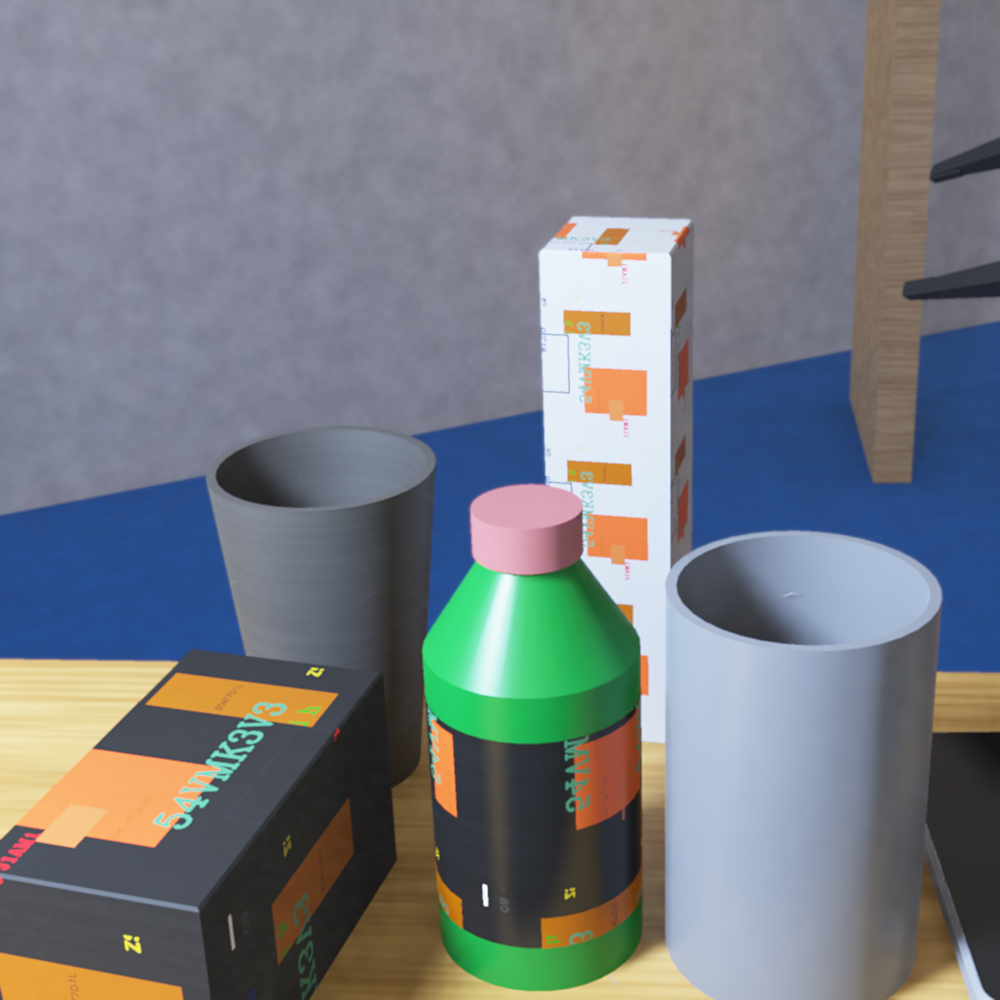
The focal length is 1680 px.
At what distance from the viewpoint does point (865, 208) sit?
3.125 m

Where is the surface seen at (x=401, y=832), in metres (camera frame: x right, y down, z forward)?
(-0.032, 0.109, 0.549)

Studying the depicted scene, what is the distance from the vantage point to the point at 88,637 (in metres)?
2.563

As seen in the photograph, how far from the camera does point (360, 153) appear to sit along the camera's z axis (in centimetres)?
307.0

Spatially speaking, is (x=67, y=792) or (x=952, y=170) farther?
(x=952, y=170)

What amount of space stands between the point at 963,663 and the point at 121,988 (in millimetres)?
2107

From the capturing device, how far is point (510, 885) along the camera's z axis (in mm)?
461

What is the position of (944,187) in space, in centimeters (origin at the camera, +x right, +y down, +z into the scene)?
(96.5, -67.8, 365.4)

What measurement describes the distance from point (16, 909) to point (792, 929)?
0.201 m

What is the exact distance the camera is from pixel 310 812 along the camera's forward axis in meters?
0.462

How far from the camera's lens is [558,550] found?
17.31 inches

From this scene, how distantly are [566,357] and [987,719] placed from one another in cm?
20.4

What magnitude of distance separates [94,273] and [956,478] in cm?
156.7

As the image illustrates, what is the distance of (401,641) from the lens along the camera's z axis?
1.806ft

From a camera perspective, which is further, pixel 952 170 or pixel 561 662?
pixel 952 170

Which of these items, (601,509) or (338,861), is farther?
(601,509)

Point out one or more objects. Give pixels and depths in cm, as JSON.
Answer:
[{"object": "bottle", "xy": [535, 754], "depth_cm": 44.4}, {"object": "box", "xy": [624, 411], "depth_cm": 54.8}]

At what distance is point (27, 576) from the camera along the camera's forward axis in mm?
2774
